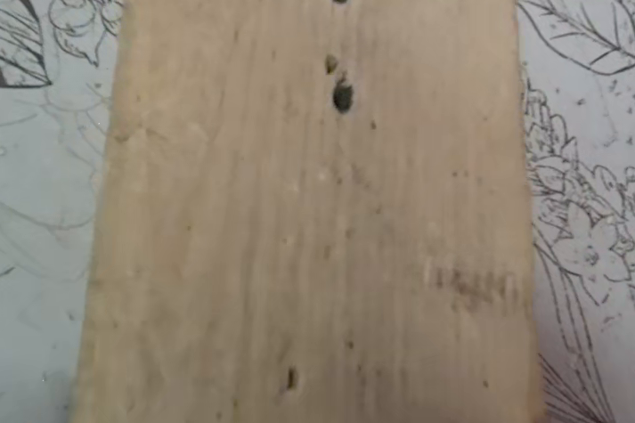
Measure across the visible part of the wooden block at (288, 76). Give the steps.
Physical span ≈ 7.5 cm
Opposite edges: (116, 73), (519, 81)
Apparent span = √((519 - 116)² + (81 - 73)²) = 403 px
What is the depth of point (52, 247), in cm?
13.7
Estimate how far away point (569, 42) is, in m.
0.174
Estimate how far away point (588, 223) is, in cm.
15.9
